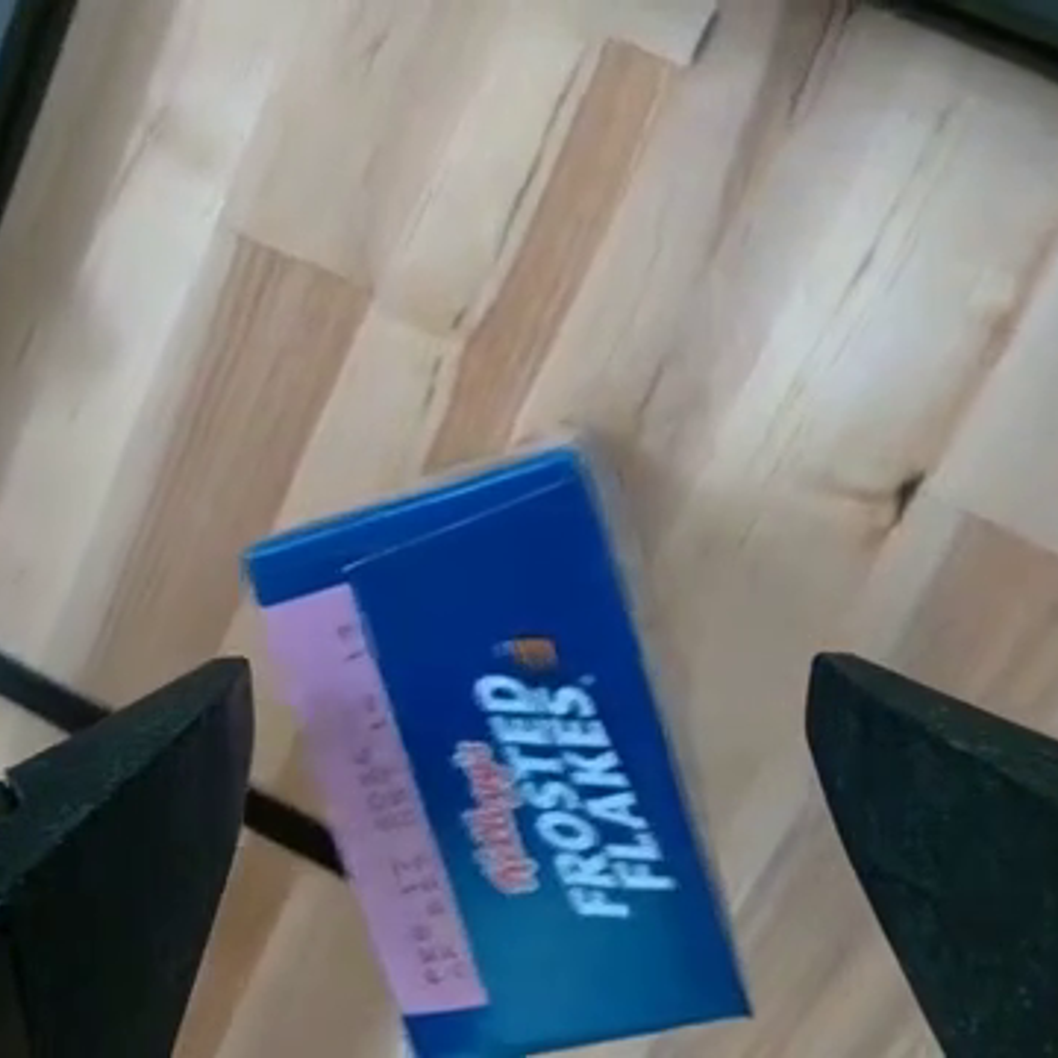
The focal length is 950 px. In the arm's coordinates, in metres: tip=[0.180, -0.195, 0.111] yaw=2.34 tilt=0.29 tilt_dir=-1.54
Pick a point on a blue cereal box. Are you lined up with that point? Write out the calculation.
Blue cereal box: pixel (454, 645)
Spot straight below the gripper: (545, 687)
Error right in the picture ≈ -0.011 m
Error up in the picture ≈ 0.003 m
Picture right, in the arm's axes = (cos(yaw), sin(yaw)) = (cos(2.34), sin(2.34)) = (-0.696, 0.718)
Picture up, in the arm's axes = (-sin(yaw), cos(yaw)) = (-0.718, -0.696)
Move = error right * picture right + error up * picture up = -0.011 * (-0.696, 0.718) + 0.003 * (-0.718, -0.696) = (0.006, -0.010) m
New position = tip + move = (0.180, -0.195) + (0.006, -0.010) = (0.186, -0.205) m
Distance to move = sqrt(0.006^2 + (-0.010)^2) = 0.012 m
Lined up (within 0.02 m)? 0.012 < 0.02, so yes
